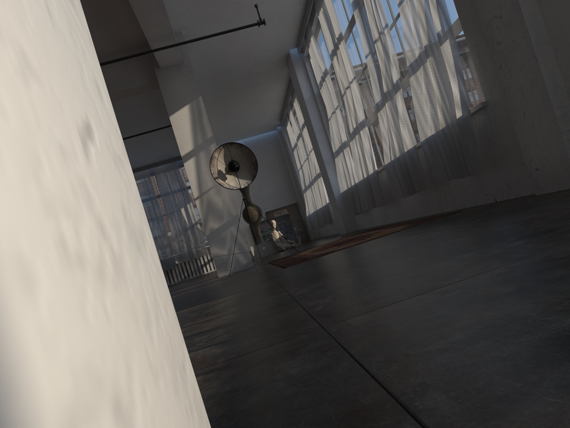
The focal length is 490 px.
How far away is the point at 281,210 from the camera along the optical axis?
16.9m

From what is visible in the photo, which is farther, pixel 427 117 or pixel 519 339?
pixel 427 117

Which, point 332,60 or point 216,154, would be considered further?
point 332,60

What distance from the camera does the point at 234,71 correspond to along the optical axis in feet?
34.0

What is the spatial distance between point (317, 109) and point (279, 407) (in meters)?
9.93

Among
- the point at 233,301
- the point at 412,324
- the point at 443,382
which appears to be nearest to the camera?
the point at 443,382

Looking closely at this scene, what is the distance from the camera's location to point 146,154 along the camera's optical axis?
1482 cm

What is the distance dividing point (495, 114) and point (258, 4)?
16.9ft

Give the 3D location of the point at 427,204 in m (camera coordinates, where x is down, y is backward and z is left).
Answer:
(-0.25, -6.12, -1.51)

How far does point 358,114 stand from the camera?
7.45 m

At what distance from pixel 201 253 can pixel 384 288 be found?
14.5m

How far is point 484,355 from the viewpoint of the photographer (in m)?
0.69

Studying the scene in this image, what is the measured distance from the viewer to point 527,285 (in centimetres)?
103

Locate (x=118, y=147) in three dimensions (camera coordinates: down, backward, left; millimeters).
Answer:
(-39, -248, 94)

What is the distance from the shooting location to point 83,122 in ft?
0.63

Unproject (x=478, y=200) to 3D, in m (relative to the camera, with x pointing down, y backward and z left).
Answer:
(-0.24, -4.82, -1.69)

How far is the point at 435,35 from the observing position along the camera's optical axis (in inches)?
181

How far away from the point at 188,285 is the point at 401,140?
16.2ft

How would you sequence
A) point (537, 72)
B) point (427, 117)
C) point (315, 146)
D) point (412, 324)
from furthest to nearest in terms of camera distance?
point (315, 146) → point (427, 117) → point (537, 72) → point (412, 324)

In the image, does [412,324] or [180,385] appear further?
[412,324]

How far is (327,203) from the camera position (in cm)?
1228

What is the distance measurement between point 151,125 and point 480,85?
9.60 meters

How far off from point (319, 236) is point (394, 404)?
15.5 meters
